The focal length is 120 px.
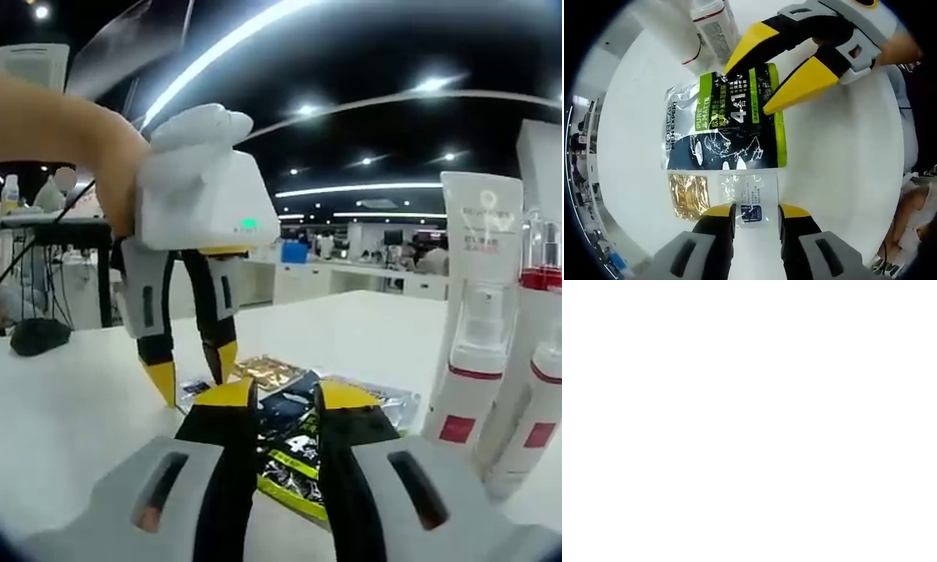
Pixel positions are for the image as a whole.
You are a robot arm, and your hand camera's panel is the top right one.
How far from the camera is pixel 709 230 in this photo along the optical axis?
6.4 cm

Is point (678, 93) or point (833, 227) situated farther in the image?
point (678, 93)

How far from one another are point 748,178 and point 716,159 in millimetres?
39

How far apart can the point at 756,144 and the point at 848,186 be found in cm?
11.9

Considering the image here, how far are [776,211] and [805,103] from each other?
0.118 metres

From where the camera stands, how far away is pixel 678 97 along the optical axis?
133mm

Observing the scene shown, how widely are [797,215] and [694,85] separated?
18.2 cm

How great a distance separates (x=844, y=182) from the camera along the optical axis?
0.364 ft

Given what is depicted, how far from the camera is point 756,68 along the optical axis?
0.124 metres

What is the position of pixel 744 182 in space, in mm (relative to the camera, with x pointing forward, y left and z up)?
(121, 11, -36)

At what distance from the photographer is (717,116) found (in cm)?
12.4

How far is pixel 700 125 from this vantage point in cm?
12.6

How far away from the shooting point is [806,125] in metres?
0.118

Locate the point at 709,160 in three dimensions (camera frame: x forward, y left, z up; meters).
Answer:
(0.124, 0.049, -0.014)

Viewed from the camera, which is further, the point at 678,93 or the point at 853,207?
the point at 678,93

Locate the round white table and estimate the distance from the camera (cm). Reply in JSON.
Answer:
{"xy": [838, 163], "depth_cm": 11.3}

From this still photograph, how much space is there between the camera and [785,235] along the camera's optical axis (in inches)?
2.62
